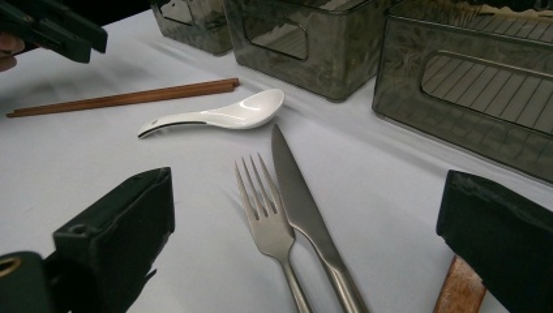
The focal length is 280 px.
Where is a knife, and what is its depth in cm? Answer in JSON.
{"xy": [305, 221], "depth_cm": 16.6}
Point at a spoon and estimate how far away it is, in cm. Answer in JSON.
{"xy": [247, 114], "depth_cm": 23.3}
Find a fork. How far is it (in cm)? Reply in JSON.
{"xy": [268, 219], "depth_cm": 17.1}
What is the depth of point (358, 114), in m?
0.233
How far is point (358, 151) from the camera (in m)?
0.203
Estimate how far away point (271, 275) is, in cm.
14.8
